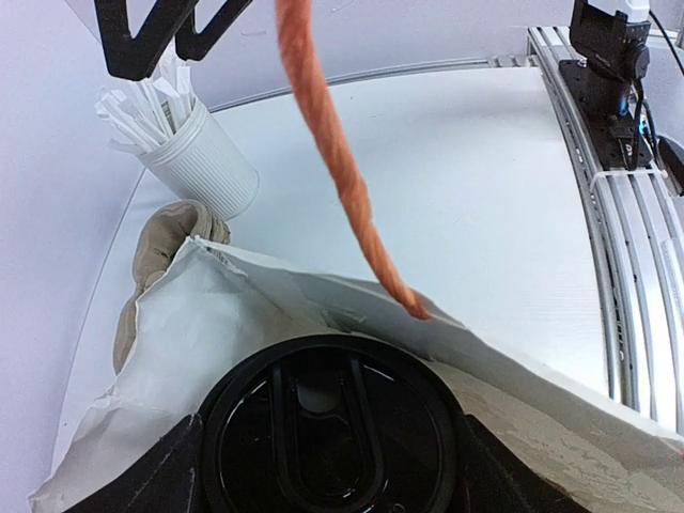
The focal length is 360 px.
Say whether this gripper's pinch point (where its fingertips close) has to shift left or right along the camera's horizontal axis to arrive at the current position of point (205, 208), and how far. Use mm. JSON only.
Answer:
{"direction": "left", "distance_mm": 139}

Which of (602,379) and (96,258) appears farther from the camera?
(96,258)

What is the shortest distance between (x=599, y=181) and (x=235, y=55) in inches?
23.43

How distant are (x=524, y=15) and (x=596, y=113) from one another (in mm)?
214

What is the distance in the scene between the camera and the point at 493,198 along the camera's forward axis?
0.37 meters

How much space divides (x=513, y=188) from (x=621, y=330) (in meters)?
0.19

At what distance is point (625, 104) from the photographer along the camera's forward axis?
30.9 centimetres

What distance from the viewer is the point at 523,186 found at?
0.36 m

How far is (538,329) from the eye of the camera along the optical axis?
0.953ft

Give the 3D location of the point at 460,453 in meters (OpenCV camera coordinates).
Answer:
(0.034, 0.055, 0.083)

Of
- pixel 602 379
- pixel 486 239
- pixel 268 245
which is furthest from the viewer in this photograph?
pixel 268 245

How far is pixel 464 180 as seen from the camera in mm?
390

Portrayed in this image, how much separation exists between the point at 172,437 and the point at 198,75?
70.2cm

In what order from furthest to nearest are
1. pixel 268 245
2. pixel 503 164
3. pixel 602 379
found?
pixel 268 245 > pixel 503 164 > pixel 602 379

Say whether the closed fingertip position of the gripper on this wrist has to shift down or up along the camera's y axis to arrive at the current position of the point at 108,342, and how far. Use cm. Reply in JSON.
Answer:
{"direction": "down", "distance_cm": 8.5}

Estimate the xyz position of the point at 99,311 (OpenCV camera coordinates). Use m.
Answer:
(-0.374, 0.099, 0.500)

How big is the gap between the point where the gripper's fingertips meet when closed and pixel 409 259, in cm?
29.1

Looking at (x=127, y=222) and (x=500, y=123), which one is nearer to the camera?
(x=500, y=123)

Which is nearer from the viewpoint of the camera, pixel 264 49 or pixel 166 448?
pixel 166 448

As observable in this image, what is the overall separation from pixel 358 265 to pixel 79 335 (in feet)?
1.64

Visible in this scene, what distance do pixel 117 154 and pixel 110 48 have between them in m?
0.63

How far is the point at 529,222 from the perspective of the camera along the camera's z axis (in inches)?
13.40

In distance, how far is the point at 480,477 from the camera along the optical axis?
7.1 cm

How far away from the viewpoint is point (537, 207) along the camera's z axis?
1.130ft

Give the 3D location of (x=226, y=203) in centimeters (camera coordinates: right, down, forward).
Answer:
(-13.8, -6.1, 45.9)

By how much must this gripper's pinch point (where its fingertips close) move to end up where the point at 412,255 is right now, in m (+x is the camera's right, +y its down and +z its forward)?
(0.083, -0.047, 0.277)

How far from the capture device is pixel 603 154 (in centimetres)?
32.6
